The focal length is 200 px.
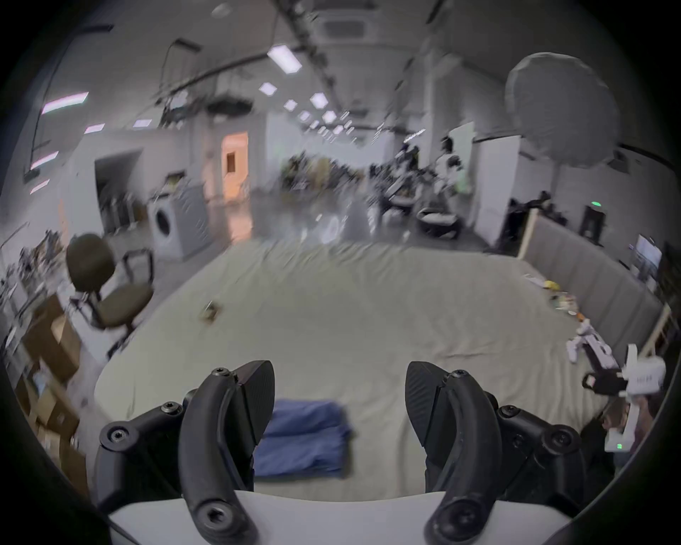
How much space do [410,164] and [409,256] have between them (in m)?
3.19

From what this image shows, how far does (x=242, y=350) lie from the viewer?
1.556 feet

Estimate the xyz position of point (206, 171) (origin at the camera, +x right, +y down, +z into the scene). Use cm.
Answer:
(-470.9, -357.5, 549.1)

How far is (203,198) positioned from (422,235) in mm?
3154

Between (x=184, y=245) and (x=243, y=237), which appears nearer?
(x=184, y=245)

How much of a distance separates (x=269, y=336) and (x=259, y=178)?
7.12 metres

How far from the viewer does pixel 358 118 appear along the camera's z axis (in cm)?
577.0

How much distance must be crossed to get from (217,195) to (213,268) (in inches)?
281.54

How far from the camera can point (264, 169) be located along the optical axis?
19.895ft

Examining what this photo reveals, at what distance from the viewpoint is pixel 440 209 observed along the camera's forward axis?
3017 millimetres

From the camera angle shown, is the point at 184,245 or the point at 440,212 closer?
the point at 184,245

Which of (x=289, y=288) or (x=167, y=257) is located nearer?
(x=289, y=288)

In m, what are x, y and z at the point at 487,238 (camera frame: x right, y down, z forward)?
(2.375, -0.569, 2.685)

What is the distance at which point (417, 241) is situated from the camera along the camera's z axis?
2.76 metres

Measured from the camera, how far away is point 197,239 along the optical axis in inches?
81.66

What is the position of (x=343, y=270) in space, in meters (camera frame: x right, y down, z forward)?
(0.013, -0.012, 0.869)

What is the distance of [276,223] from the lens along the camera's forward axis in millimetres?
3416

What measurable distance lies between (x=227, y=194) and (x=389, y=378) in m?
7.84

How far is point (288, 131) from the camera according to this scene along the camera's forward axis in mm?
5851

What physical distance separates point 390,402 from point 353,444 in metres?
0.12

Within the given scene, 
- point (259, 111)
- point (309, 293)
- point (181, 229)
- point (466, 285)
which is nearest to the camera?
point (309, 293)

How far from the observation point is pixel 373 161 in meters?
6.40

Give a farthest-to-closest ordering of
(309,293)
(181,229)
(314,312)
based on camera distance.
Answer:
(181,229) > (309,293) > (314,312)
